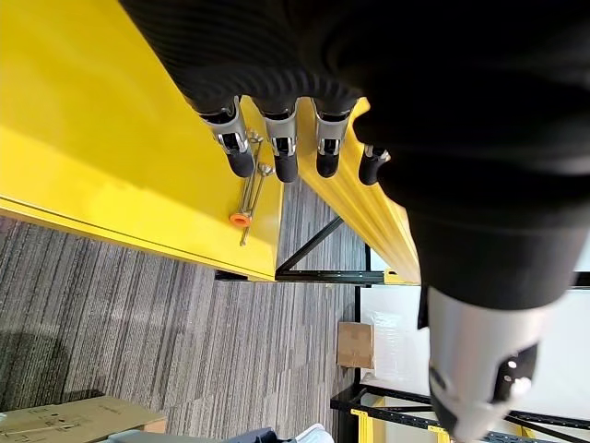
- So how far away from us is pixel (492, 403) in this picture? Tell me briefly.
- Roughly 2.7 inches from the viewpoint.
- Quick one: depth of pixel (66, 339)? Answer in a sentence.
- Its depth is about 19.7 inches.
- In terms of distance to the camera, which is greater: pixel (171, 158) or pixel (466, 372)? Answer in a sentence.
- Pixel (171, 158) is further away.
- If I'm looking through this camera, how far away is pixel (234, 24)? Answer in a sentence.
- The camera is 2.5 inches from pixel (234, 24).
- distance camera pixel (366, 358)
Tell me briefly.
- 59.4 inches or so.
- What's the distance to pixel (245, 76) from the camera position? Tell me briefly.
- Estimated at 3.2 inches.
